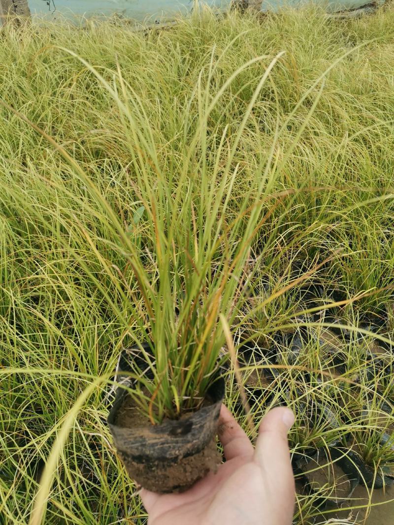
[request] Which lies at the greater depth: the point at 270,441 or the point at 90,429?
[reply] The point at 90,429.
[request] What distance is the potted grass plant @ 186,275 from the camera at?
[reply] Around 48.8 cm.
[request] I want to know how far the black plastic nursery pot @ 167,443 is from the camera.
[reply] Around 43.4 cm.
